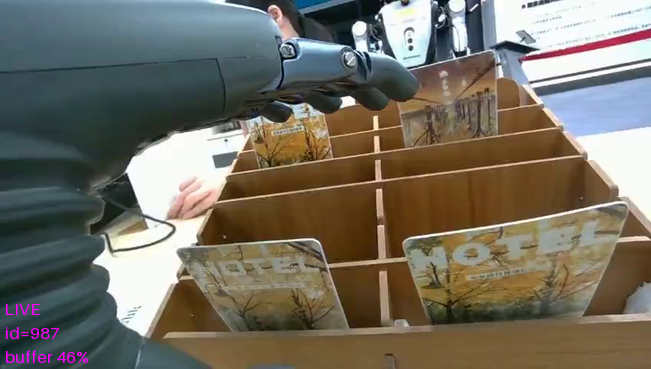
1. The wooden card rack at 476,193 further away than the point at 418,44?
no
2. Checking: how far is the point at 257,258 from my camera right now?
115mm
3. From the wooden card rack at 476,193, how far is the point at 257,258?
115mm
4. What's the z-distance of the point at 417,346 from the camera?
114mm
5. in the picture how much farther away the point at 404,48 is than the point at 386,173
1733mm
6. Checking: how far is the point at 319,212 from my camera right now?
185mm
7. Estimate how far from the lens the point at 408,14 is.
1883mm
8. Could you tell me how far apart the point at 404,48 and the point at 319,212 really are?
1977mm
